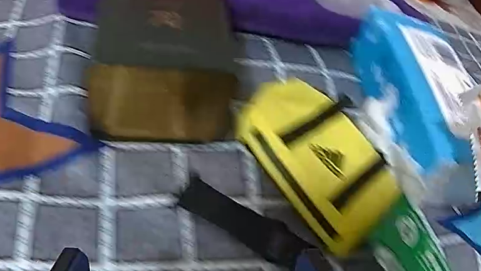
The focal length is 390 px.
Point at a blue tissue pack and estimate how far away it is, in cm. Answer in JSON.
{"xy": [406, 91], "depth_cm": 23.5}
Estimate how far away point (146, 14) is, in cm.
20.5
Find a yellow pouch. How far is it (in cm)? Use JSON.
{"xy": [318, 154], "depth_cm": 22.2}
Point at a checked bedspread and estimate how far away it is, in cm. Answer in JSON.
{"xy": [99, 223], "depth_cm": 19.5}
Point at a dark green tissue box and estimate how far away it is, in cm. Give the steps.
Position in the image: (161, 54)
Opposite edges: (93, 48), (238, 52)
Apparent span = √((238 - 93)² + (52 - 48)²) = 145 px
Physical span ≈ 7.6 cm
Distance from the camera = focal length · physical span / apparent span = 390 · 7.6 / 145 = 20.4 cm
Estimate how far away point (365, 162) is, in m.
0.223
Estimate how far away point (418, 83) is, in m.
0.232
